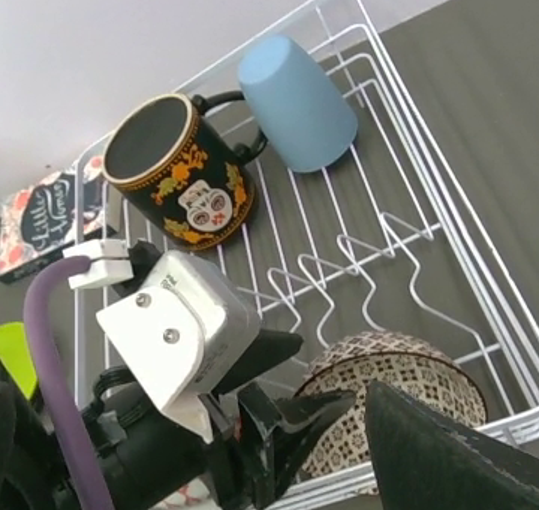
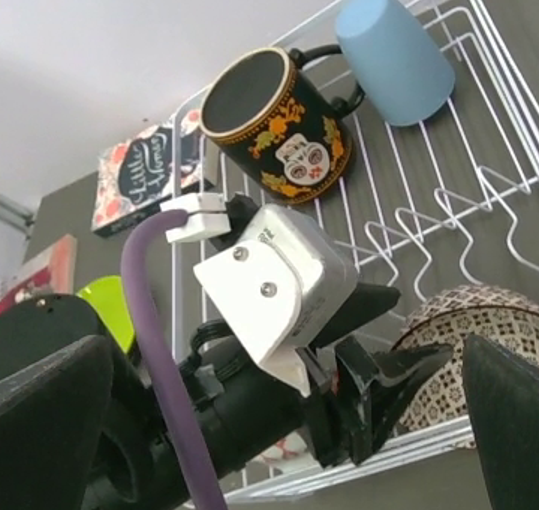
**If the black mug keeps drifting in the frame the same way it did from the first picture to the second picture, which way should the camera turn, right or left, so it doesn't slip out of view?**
right

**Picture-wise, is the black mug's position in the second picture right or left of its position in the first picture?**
right

